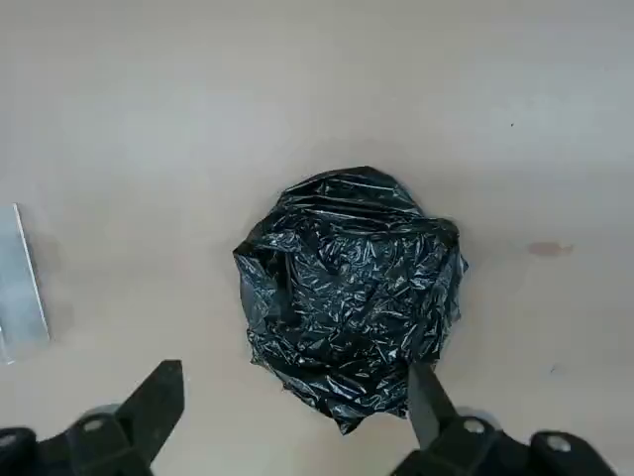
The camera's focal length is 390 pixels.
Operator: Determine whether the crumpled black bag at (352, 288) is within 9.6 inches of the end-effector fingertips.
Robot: no
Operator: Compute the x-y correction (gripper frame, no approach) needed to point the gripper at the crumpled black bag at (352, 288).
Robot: 2.1 inches right and 2.9 inches down
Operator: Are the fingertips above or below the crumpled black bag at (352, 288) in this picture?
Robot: below
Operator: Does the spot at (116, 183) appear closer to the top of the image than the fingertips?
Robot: yes
